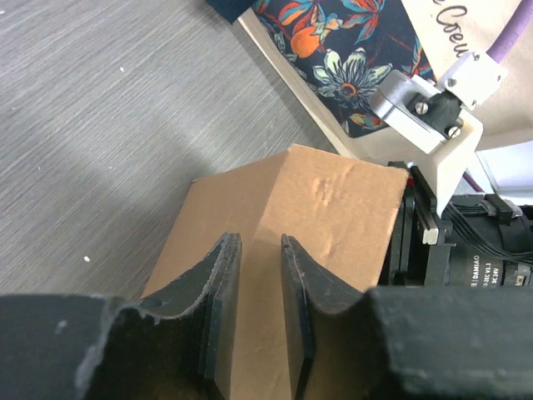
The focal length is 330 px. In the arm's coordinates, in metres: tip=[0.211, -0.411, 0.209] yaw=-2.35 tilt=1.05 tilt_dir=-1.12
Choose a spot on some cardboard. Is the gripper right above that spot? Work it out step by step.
Cardboard: at (336, 202)
Where the gripper would land: (246, 240)
Error right in the picture ≈ 0.038 m
Error up in the picture ≈ 0.019 m
Picture right, in the arm's axes = (cos(yaw), sin(yaw)) = (cos(-2.35), sin(-2.35)) = (-0.703, -0.711)
Picture up, in the arm's axes = (-sin(yaw), cos(yaw)) = (0.711, -0.703)
Move = error right × picture right + error up × picture up = 0.038 × (-0.703, -0.711) + 0.019 × (0.711, -0.703) = (-0.013, -0.040) m
Goal = tip + move = (0.211, -0.411) + (-0.013, -0.040) = (0.198, -0.451) m
Distance to move = √((-0.013)² + (-0.040)²) = 0.042 m
Lined up (within 0.02 m)? 0.042 ≥ 0.02, so no
